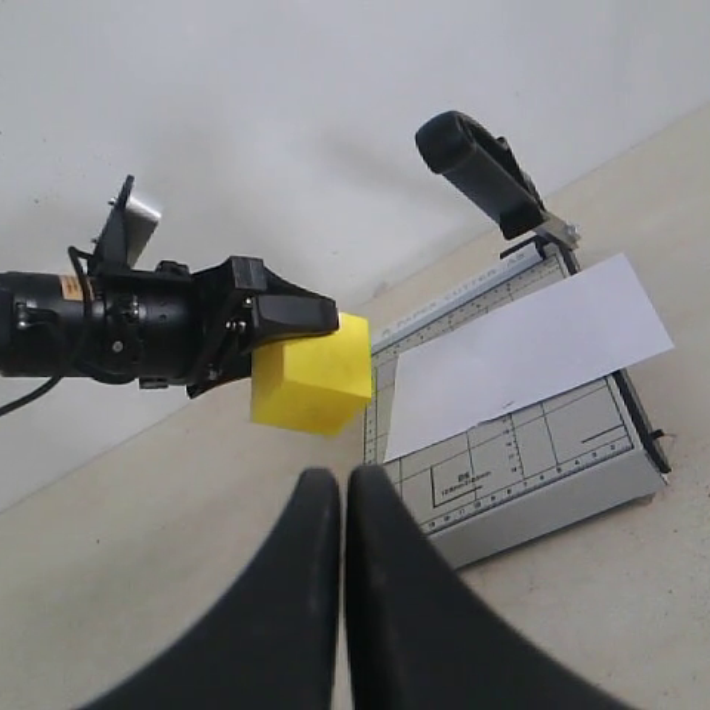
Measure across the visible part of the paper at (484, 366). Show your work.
Physical span: about 18.5 cm
Endpoints: (393, 404), (649, 300)
Span in pixels = sqrt((649 - 393)^2 + (404 - 300)^2) = 276 px
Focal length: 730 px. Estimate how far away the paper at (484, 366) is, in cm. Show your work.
Distance = focal length * physical span / span in pixels = 730 * 18.5 / 276 = 48.9 cm
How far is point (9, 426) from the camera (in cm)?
87.2
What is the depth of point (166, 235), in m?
0.723
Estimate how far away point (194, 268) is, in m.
0.743
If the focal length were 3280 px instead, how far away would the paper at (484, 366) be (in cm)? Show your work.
Distance = focal length * physical span / span in pixels = 3280 * 18.5 / 276 = 219.9 cm
